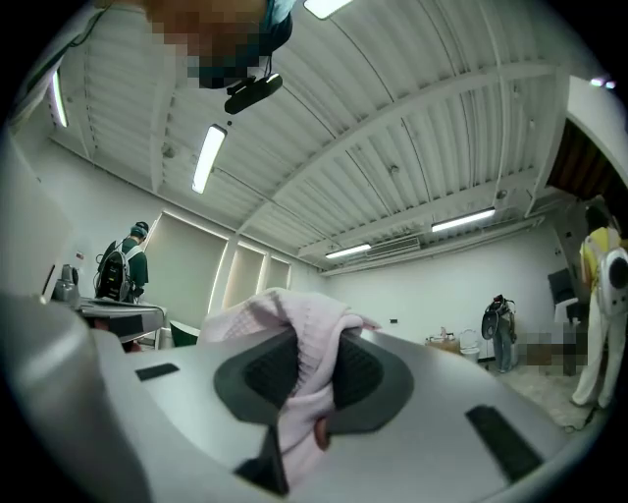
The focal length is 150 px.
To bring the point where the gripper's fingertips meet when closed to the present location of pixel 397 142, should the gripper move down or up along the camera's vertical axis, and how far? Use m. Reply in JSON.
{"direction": "up", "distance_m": 1.378}

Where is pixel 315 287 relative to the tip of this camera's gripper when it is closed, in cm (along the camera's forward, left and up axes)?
(489.1, 10.9, -115.2)

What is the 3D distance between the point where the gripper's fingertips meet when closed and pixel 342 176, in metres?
2.23

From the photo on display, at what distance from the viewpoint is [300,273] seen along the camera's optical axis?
4.70 meters

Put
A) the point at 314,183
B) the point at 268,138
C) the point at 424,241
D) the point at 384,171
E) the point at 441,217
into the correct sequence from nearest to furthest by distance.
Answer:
the point at 268,138 < the point at 384,171 < the point at 314,183 < the point at 441,217 < the point at 424,241

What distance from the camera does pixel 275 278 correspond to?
13.327ft

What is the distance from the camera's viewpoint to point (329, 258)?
482.3cm

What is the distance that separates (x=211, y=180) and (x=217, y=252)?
1.65m

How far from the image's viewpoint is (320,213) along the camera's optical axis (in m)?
2.82

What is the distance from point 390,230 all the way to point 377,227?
1.836 ft

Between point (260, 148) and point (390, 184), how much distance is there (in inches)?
74.63

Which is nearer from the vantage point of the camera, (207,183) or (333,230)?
(207,183)

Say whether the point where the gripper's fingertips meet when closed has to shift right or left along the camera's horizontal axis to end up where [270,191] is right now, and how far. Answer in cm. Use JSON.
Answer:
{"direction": "left", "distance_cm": 80.5}

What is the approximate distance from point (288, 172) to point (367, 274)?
3.64m

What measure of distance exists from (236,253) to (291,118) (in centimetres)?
311.9

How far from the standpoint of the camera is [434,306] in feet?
9.57

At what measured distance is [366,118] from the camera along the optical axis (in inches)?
47.43

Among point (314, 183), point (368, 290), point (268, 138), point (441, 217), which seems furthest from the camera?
point (368, 290)

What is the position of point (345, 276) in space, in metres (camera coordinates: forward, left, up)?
(4.950, -0.919, -0.826)

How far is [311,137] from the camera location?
4.836ft

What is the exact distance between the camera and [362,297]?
14.129 ft

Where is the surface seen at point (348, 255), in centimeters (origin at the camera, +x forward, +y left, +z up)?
(444.5, -91.1, -11.1)

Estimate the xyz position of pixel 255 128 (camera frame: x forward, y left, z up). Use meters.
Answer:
(1.345, 0.734, 1.440)

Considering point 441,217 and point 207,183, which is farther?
point 441,217

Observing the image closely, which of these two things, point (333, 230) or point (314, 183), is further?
point (333, 230)

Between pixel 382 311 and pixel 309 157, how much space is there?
399.2 centimetres

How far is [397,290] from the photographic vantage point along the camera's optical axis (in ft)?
12.04
